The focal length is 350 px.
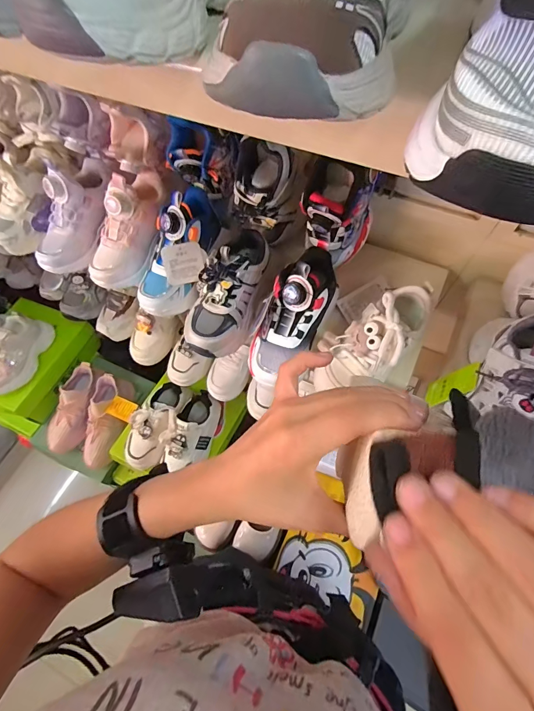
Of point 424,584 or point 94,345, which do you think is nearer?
point 424,584

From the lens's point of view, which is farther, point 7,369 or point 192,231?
point 7,369

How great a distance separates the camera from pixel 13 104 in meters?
0.52

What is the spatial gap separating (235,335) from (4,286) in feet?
2.33

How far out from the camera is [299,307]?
16.50 inches

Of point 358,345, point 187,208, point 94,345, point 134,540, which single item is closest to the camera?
point 134,540

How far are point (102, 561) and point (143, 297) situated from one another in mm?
320

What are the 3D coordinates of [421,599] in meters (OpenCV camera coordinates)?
(0.056, 0.088, 0.129)

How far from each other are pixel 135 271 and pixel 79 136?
0.20 metres

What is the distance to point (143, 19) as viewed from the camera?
17.1cm

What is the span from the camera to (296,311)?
0.42 metres

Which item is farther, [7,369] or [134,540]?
[7,369]

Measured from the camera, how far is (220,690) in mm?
206

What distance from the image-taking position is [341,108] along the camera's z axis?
0.14 m

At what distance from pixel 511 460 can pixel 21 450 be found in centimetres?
154.7

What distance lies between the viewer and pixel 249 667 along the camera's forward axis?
245mm

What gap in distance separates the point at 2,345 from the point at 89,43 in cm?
74.0

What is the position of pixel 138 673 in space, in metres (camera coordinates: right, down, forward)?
(-0.070, 0.173, 0.196)

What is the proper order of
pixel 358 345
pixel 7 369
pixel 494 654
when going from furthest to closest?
pixel 7 369 > pixel 358 345 > pixel 494 654

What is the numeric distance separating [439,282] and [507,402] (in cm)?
20.5

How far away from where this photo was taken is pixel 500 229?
1.391ft

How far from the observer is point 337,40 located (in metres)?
0.12

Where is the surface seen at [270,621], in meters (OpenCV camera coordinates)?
(0.004, 0.262, 0.353)
